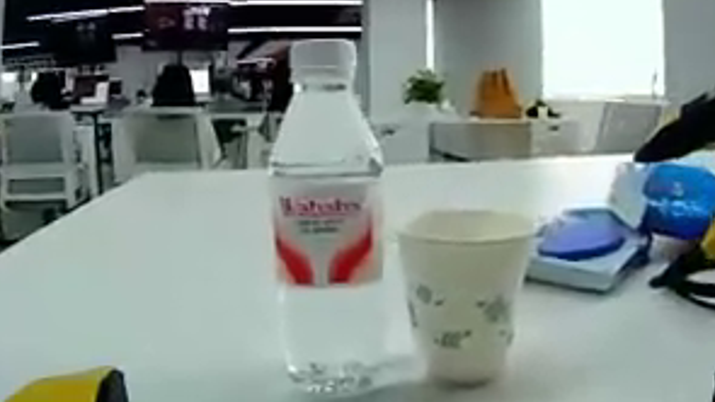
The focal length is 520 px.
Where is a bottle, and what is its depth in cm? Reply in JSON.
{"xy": [325, 163], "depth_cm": 22.7}
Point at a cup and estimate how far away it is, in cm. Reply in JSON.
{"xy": [466, 255], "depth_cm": 23.9}
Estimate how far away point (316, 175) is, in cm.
22.5
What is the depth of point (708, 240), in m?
0.194
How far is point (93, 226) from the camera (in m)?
0.554
